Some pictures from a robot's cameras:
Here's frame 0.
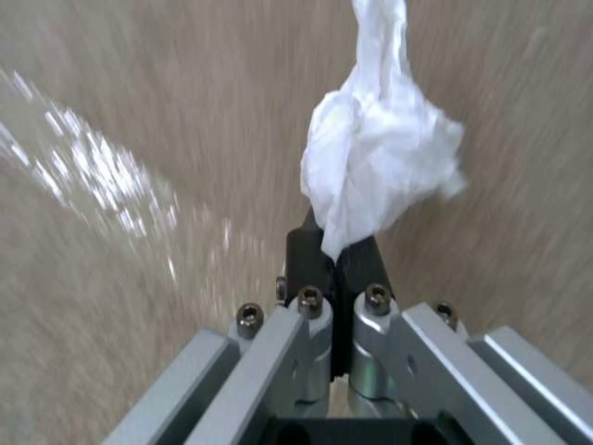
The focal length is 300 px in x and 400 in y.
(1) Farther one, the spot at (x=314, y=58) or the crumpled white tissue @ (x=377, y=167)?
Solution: I think the spot at (x=314, y=58).
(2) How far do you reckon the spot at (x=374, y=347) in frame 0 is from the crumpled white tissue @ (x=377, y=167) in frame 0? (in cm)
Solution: Best guess: 5.2 centimetres.
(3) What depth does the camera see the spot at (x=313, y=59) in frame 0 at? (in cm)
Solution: Maybe 17.3 centimetres.
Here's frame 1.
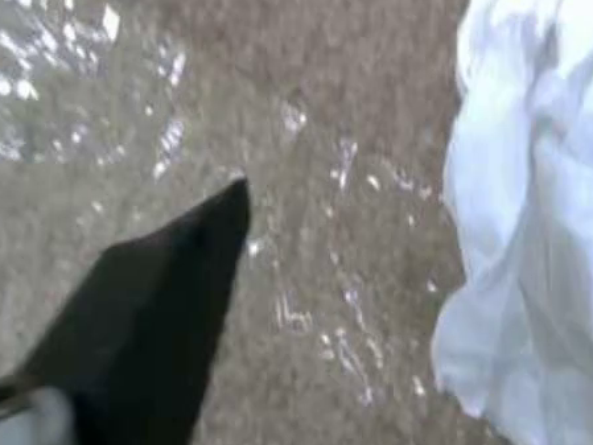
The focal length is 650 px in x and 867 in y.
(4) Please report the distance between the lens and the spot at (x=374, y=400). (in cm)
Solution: It's 12.6 centimetres away.
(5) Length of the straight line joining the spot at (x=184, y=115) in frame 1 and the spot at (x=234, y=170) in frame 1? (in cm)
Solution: I get 1.4 centimetres.
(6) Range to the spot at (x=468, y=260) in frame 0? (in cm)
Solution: The camera is 14.5 centimetres from the spot at (x=468, y=260) in frame 0.
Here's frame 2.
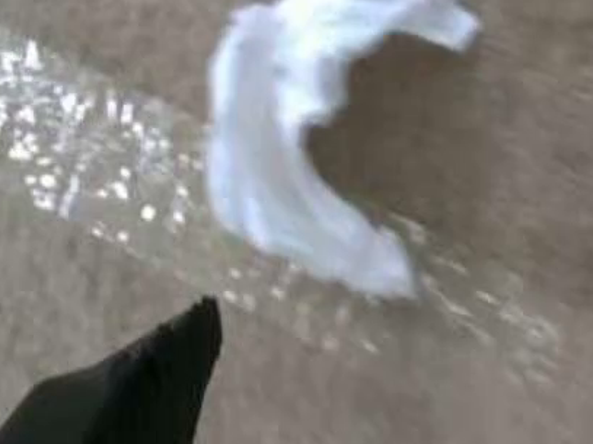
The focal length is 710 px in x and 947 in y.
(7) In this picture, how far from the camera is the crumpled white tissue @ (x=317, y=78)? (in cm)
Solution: It's roughly 18.9 centimetres from the lens.
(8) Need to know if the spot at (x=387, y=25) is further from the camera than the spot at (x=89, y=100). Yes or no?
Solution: No.
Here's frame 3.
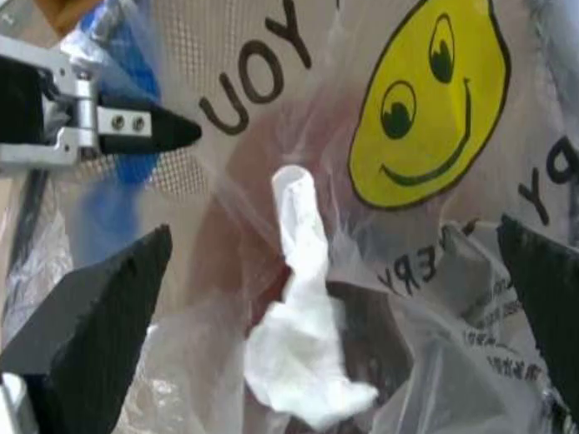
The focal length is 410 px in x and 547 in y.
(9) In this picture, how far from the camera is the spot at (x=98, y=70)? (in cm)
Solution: I'd say 20.7 centimetres.
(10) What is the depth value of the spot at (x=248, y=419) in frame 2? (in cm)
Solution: Looks like 22.9 centimetres.
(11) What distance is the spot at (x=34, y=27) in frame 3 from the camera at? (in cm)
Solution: Roughly 162.5 centimetres from the viewpoint.
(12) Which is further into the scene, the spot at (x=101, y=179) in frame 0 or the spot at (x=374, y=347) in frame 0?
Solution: My answer is the spot at (x=101, y=179) in frame 0.
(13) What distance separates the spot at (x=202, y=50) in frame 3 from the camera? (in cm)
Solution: Around 22.5 centimetres.
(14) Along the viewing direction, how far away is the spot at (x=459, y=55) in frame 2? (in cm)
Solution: Approximately 21.8 centimetres.
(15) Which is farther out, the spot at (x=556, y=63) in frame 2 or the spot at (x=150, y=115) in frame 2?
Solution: I'd go with the spot at (x=150, y=115) in frame 2.
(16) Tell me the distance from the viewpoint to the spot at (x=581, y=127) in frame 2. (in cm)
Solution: It's 20.3 centimetres away.
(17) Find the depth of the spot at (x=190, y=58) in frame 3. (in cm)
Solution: 22.7 centimetres or so.
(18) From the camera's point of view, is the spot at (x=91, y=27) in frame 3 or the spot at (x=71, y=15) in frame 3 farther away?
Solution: The spot at (x=71, y=15) in frame 3 is further away.
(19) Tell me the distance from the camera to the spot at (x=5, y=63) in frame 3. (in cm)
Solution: About 16.8 centimetres from the camera.
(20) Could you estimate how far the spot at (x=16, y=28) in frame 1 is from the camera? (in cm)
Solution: That's 14.8 centimetres.
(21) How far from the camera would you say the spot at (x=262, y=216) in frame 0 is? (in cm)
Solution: 16.3 centimetres from the camera.
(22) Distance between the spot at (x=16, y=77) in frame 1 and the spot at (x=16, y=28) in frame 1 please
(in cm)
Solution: Roughly 0.8 centimetres in a straight line.
